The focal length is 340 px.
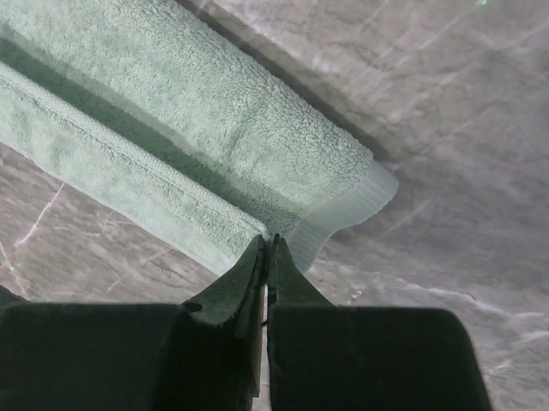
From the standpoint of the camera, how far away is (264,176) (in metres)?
0.159

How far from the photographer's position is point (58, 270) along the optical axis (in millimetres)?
295

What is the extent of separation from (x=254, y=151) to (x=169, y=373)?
12.8 centimetres

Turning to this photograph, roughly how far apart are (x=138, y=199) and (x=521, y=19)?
0.189 meters

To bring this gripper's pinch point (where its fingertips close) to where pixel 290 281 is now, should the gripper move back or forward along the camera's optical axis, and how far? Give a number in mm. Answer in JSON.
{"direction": "back", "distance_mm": 55}

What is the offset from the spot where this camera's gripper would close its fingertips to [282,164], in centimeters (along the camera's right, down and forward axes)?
(0.6, -3.6, 0.2)

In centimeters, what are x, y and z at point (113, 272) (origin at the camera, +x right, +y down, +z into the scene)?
(-13.3, 5.5, 26.6)

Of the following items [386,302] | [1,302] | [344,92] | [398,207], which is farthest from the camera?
[1,302]

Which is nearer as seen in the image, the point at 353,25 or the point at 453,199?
the point at 353,25

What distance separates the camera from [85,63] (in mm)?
161

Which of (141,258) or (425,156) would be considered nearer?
(425,156)

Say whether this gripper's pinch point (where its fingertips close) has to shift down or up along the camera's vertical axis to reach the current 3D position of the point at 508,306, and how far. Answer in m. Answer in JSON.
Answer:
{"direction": "down", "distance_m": 0.032}

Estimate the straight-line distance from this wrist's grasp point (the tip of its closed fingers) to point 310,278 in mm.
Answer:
58

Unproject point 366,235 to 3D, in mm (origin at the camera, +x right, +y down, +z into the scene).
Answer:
(42, 16, 165)

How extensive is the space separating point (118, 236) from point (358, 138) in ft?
0.594

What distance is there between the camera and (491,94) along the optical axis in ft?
0.373

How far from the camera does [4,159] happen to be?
22.5 centimetres

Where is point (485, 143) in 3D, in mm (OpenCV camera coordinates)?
(75, -22, 123)

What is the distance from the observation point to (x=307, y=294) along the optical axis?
0.084m

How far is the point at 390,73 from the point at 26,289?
0.402m

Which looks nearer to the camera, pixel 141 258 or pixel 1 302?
pixel 141 258

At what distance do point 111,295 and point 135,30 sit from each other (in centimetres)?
23.1

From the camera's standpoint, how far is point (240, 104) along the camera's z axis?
0.470 ft

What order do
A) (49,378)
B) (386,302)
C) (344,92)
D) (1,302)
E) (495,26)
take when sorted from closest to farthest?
(49,378), (495,26), (344,92), (386,302), (1,302)

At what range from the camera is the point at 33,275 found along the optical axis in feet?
1.045

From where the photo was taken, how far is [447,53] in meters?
0.111
